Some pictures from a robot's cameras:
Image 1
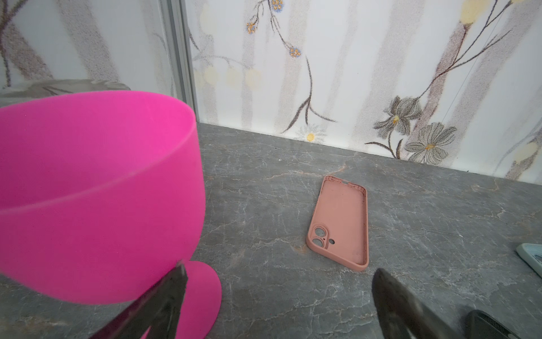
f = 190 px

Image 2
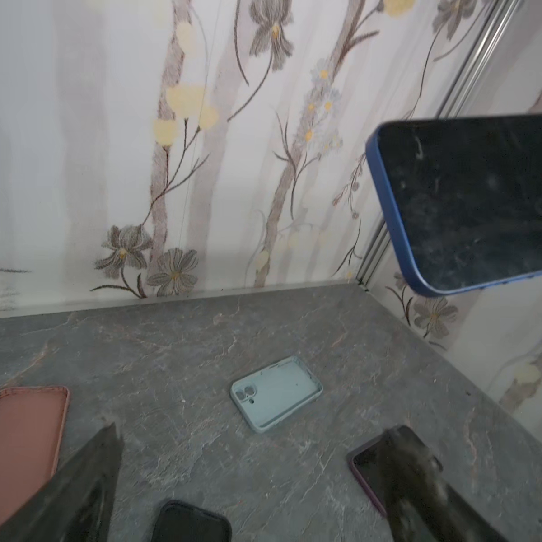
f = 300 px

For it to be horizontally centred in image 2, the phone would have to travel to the right.
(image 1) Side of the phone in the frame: right.
